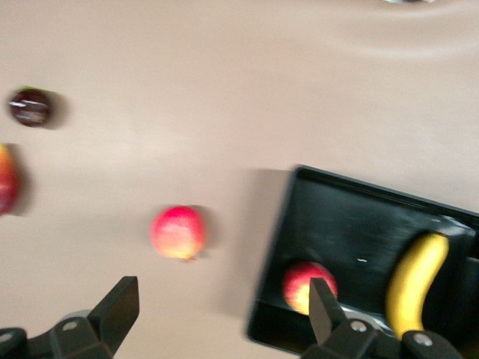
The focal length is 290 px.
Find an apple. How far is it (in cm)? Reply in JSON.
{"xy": [177, 231], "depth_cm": 40.7}
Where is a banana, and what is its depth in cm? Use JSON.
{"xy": [416, 271], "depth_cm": 42.1}
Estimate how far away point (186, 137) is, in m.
0.467
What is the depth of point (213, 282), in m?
0.482
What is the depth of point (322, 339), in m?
0.118
